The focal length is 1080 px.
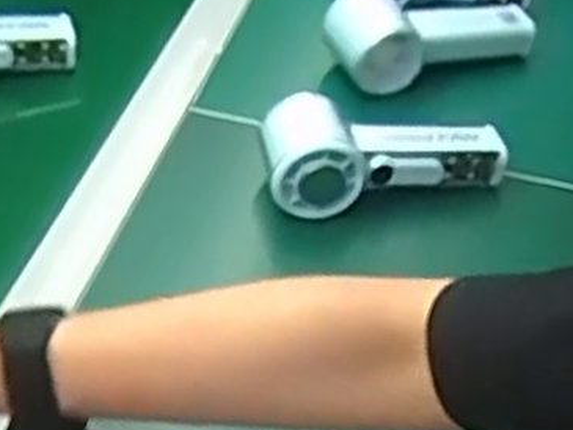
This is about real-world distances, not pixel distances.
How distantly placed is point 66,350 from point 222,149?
34.6 cm

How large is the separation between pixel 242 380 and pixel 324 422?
41 millimetres

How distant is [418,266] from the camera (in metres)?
0.709

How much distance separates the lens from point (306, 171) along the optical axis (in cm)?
65.1

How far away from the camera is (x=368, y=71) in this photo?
0.787m

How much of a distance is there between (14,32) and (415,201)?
31.8 cm

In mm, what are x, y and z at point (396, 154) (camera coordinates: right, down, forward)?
(69, -37, 674)

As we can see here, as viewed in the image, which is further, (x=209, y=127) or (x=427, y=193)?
(x=209, y=127)

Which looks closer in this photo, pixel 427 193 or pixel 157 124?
pixel 427 193

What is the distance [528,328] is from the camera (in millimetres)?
395

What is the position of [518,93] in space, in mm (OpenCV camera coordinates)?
(188, -98, 876)

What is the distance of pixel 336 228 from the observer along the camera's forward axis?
682 mm

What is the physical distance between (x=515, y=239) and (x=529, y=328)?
328 millimetres

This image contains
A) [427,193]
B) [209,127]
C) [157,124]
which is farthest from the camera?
[157,124]

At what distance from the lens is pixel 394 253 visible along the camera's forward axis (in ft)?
2.304

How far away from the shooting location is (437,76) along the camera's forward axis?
2.654 feet

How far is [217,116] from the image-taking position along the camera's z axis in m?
0.754

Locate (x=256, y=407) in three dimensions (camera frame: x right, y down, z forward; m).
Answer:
(-0.013, 0.083, 0.460)

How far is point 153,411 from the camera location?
0.463m

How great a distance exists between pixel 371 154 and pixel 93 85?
118.9 cm

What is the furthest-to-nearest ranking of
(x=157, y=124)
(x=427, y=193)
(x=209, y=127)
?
(x=157, y=124)
(x=209, y=127)
(x=427, y=193)

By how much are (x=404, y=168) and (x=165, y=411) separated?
27.4 cm
